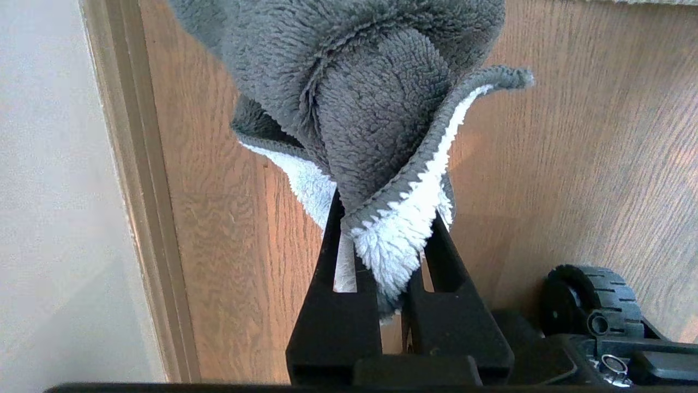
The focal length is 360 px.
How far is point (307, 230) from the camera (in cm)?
52.3
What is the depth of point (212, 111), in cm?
44.8
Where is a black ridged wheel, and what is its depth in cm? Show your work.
Position in the image: (590, 306)
Opposite edges: (540, 299), (636, 302)
Size in pixels = √((636 - 540)² + (302 - 299)²) = 96 px
Real size ≈ 12.3 cm
Depth = focal length × real size / size in pixels = 360 × 12.3 / 96 = 46.1 cm
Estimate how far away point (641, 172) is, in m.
0.475
